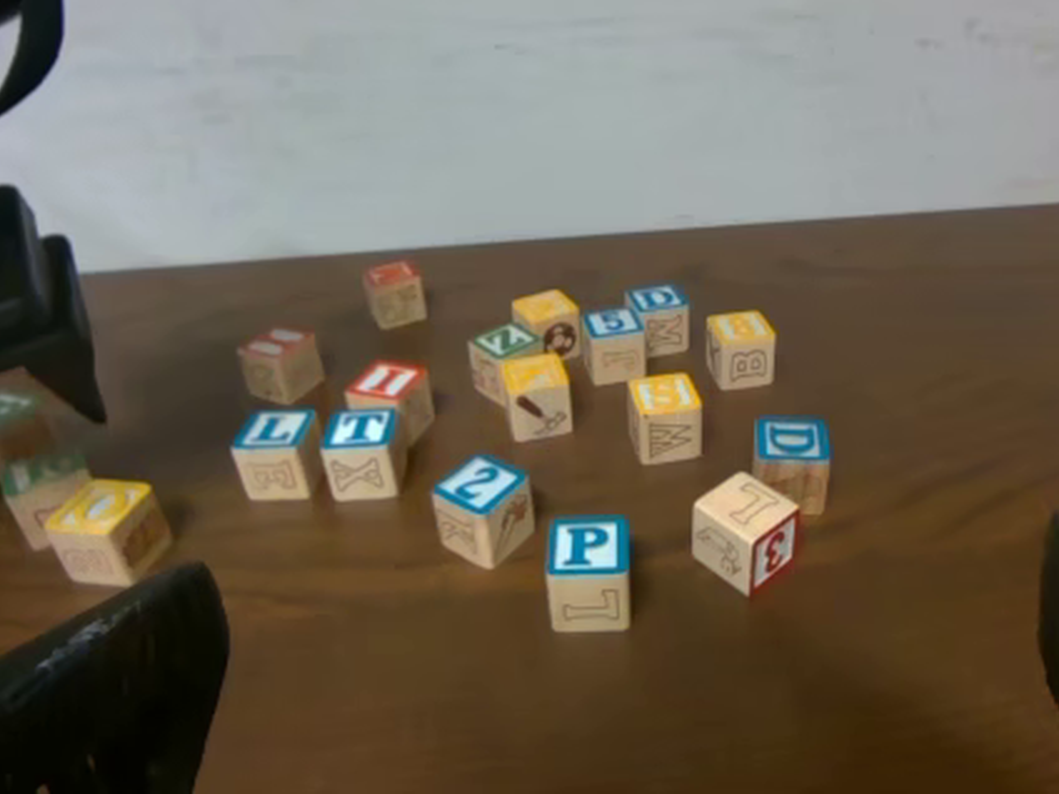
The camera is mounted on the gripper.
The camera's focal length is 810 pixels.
Sanity check: how long is the picture cube seen at (588, 545) really? Answer: 4.1 centimeters
The picture cube seen at (588, 545) less wide than 4 centimeters? (Y/N) Answer: Y
what depth is the picture cube seen at (588, 545) at Answer: 30.0 centimeters
Please tell me the depth of the yellow-faced cube seen at (111, 535) as seen from the camera. Answer: 31.3 centimeters
